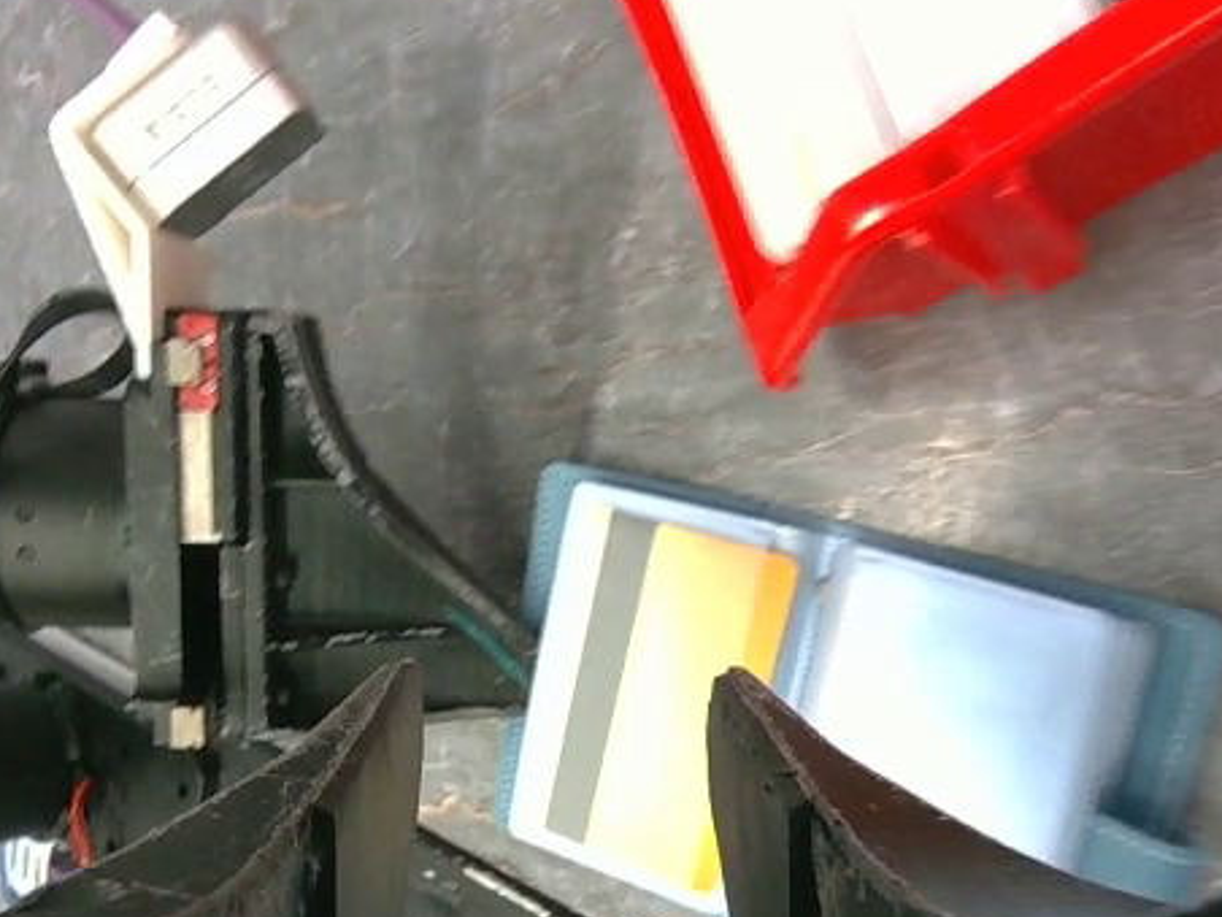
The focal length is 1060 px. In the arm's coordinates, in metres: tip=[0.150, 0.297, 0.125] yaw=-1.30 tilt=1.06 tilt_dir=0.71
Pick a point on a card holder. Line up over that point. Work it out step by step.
Card holder: pixel (988, 688)
Where the gripper would land: (850, 653)
Offset right in the image ≈ 0.031 m
Offset up in the image ≈ -0.005 m
Image right, in the arm's axes = (cos(yaw), sin(yaw)) = (cos(-1.30), sin(-1.30)) = (0.267, -0.964)
Image up, in the arm's axes = (-sin(yaw), cos(yaw)) = (0.964, 0.267)
Move = offset right × image right + offset up × image up = 0.031 × (0.267, -0.964) + (-0.005) × (0.964, 0.267) = (0.003, -0.031) m
New position = tip + move = (0.150, 0.297) + (0.003, -0.031) = (0.153, 0.266) m
Length of the move = √(0.003² + (-0.031)²) = 0.031 m
Lined up to begin with (within 0.02 m)? 0.031 ≥ 0.02, so no
